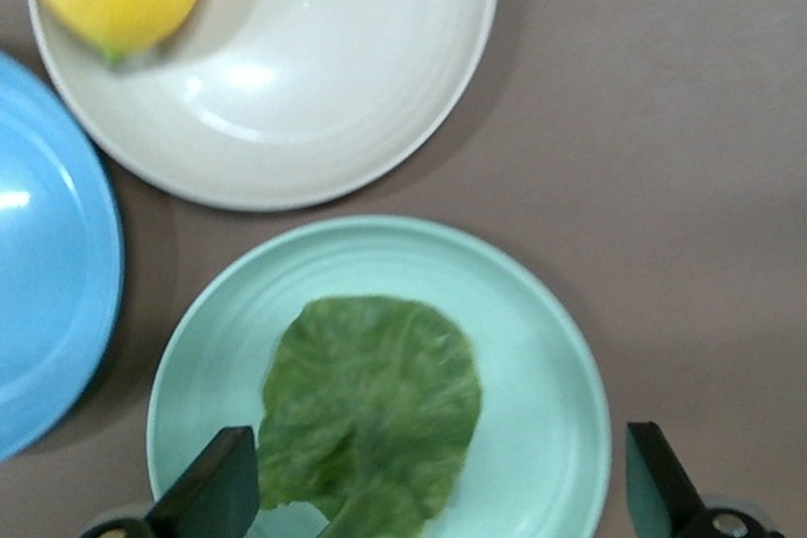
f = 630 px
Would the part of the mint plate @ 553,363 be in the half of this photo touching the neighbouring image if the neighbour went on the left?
No.

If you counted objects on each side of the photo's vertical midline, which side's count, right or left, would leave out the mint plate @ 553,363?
Left.

